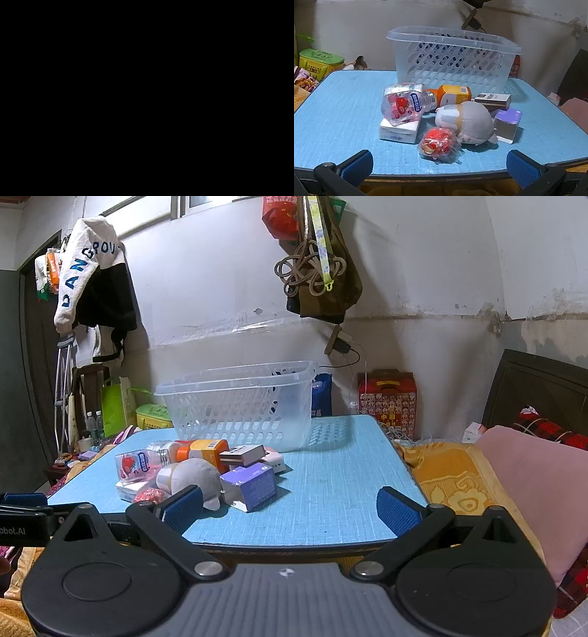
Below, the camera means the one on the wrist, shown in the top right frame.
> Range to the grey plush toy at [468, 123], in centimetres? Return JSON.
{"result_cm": 27.6}
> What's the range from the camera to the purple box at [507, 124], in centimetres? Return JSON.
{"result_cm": 29.8}
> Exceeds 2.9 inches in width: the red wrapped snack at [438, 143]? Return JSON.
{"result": false}
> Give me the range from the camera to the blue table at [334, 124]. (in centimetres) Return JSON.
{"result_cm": 30.6}
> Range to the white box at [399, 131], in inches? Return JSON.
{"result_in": 10.9}
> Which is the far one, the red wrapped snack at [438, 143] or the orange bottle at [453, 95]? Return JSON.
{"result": "orange bottle"}
